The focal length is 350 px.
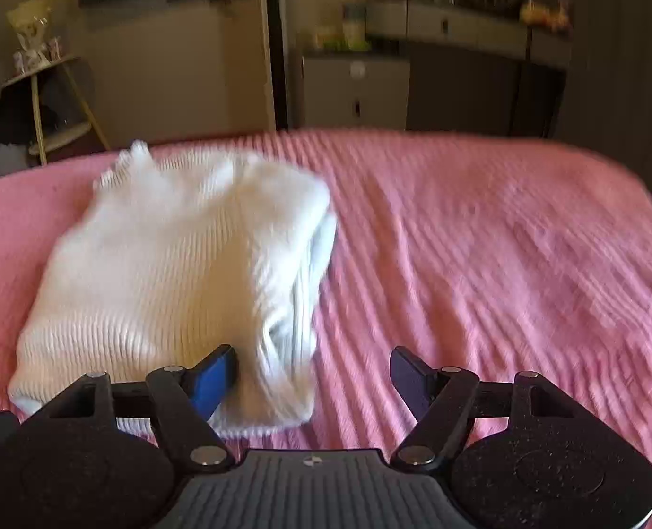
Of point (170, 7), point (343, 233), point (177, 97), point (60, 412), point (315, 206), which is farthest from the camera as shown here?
point (177, 97)

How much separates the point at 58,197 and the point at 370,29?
1.357 m

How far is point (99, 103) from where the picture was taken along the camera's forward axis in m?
1.505

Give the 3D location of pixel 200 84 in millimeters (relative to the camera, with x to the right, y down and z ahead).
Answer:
(-627, -918, 1538)

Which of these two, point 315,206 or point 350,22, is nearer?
point 315,206

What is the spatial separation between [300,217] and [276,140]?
0.937 ft

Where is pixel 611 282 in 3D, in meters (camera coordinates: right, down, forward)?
(0.250, 0.014, 0.233)

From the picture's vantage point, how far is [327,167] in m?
0.369

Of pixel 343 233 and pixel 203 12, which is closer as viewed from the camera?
pixel 343 233

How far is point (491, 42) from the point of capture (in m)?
1.050

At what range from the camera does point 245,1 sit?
50.64 inches

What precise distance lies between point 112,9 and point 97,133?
708 mm

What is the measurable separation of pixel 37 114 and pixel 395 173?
5.719ft

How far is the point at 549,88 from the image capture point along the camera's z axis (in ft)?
4.109

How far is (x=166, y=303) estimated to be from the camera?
0.159m

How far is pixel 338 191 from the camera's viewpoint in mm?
333

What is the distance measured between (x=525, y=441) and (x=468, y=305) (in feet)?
0.581

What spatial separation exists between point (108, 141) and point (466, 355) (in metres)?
2.110

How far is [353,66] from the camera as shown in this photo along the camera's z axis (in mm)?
1125

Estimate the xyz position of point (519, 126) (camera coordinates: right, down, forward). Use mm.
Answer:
(1039, -742, 1577)

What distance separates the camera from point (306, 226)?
18.8 cm

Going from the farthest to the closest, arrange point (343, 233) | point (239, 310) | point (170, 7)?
point (170, 7) → point (343, 233) → point (239, 310)

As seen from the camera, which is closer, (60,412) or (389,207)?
(60,412)
